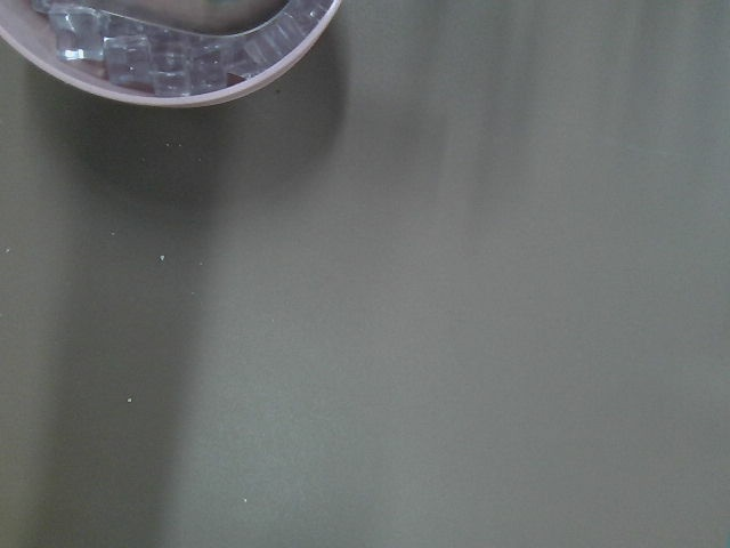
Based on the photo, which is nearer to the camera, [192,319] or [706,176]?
[192,319]

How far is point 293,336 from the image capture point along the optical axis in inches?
14.19

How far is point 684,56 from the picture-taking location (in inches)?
14.71

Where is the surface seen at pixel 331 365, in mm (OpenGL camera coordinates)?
(-24, -65, -364)

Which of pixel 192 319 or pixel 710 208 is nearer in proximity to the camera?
pixel 192 319

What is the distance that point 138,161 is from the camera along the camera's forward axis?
0.343 metres

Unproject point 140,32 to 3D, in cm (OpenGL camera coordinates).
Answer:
(-12.3, 13.0, -28.6)

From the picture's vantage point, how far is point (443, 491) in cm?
37.7

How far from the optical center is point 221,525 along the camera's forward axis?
364 millimetres

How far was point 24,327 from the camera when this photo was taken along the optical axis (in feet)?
1.126

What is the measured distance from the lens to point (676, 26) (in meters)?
0.372

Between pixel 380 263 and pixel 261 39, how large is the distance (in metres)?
0.158

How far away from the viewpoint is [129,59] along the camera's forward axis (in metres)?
0.289

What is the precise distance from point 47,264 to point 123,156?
0.086 m

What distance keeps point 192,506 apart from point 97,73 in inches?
11.04

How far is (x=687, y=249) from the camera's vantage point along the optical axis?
15.08 inches

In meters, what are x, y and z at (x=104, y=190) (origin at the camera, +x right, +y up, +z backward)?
(-0.170, 0.053, -0.342)

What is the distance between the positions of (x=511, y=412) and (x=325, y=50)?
0.924 ft

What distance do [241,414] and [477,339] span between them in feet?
0.563

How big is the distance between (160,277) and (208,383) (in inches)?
3.05
